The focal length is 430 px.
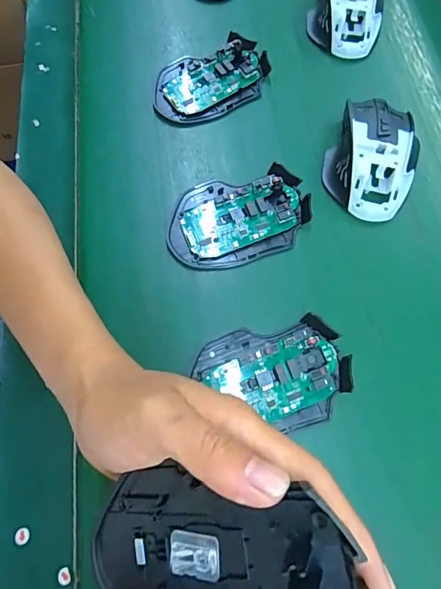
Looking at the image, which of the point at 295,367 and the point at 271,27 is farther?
the point at 271,27

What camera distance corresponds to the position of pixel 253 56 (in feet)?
1.227

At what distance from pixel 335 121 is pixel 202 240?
17.6 cm

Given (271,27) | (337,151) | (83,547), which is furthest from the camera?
(271,27)

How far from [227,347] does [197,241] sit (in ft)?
0.271

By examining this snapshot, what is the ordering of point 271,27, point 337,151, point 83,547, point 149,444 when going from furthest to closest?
point 271,27
point 337,151
point 83,547
point 149,444

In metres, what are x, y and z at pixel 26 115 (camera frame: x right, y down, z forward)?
(-0.177, -0.165, 0.361)

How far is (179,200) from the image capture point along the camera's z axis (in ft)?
1.148

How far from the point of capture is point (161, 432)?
18.8 centimetres

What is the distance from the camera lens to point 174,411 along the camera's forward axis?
0.630 ft

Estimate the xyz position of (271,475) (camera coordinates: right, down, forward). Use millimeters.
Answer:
(20, 66, 184)

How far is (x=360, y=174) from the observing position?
0.336 m

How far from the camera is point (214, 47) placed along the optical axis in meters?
0.376

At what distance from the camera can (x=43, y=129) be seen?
360 mm

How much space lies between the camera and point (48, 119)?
0.359 meters

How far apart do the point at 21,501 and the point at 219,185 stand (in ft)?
0.853

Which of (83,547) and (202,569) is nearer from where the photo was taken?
(202,569)

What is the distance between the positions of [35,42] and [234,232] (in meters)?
0.277

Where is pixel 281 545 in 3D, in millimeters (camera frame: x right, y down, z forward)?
(24, 93, 193)

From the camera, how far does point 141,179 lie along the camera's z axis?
0.360m

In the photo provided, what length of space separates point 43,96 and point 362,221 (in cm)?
31.0

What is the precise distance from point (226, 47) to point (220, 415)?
0.333 meters

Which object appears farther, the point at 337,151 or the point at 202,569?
the point at 337,151
